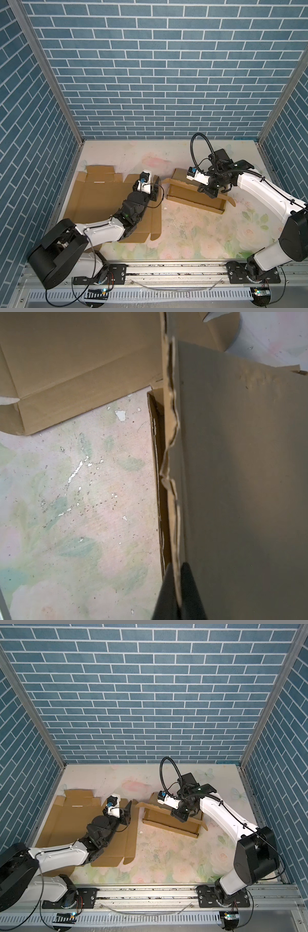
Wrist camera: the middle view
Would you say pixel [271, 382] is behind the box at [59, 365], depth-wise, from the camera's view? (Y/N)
N

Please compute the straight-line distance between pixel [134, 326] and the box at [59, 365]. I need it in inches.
Somewhere around 4.4 in.

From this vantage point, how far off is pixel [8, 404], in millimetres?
Somewhere near 264 mm.

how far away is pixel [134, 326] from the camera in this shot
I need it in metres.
About 0.247 m from the camera.

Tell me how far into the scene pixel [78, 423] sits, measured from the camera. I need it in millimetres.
I'd estimate 252 mm.

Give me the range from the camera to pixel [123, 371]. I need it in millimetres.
246 mm or so.

